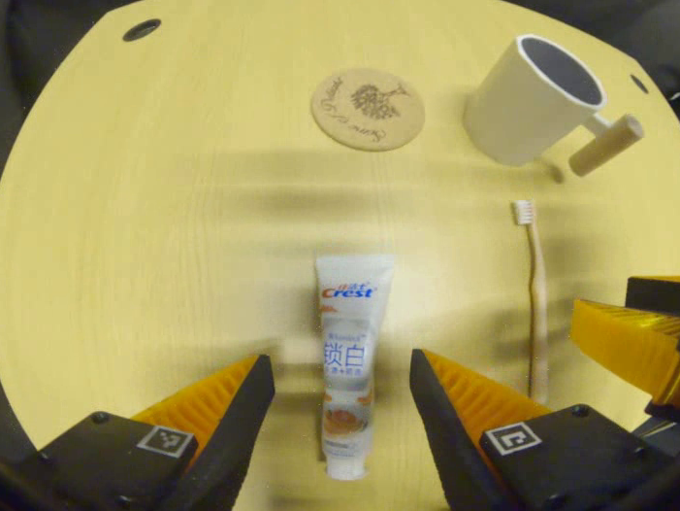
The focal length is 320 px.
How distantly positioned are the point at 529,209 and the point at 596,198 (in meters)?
0.091

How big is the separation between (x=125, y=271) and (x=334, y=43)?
0.236 metres

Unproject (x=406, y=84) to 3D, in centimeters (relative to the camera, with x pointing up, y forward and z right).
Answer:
(13.5, 18.2, 4.9)

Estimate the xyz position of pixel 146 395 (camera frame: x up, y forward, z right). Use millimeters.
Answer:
(-92, 130, -105)

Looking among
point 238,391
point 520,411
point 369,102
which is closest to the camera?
point 520,411

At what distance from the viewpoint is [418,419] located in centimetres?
14.4

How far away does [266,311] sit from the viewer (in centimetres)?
14.7

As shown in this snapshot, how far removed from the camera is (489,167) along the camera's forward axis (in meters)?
0.174

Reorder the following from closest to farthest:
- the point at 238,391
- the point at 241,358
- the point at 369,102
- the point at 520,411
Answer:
the point at 520,411 < the point at 238,391 < the point at 241,358 < the point at 369,102

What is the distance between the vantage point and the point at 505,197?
171mm

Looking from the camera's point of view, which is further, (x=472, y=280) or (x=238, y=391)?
(x=472, y=280)

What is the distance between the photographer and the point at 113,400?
0.126 m

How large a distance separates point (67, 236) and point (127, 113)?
0.108 meters

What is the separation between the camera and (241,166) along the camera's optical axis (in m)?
0.159

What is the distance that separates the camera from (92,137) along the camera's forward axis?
15.4cm

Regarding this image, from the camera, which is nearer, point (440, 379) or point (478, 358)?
point (440, 379)

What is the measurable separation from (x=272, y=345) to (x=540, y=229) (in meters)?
0.179

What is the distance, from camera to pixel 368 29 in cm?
19.5

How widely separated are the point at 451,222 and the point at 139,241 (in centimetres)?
17.6

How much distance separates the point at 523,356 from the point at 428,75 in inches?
9.03

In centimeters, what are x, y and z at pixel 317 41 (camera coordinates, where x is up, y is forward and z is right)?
(19.0, 18.6, -1.7)

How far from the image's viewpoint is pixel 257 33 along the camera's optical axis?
0.185m

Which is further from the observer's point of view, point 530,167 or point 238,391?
point 530,167
